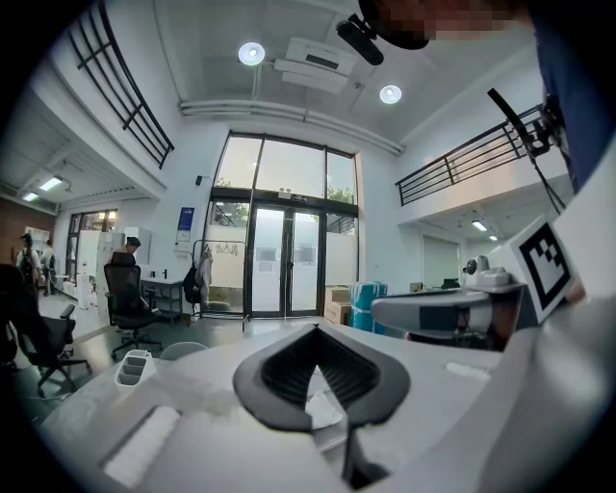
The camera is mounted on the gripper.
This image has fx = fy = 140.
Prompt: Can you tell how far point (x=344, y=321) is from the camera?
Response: 2279 mm

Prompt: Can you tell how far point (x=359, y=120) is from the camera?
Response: 2814 mm

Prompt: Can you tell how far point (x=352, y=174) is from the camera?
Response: 3528 mm

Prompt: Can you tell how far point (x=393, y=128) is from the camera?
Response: 2854 mm

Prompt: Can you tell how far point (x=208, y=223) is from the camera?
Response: 2519 mm

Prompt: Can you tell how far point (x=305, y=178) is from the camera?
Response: 3154 mm

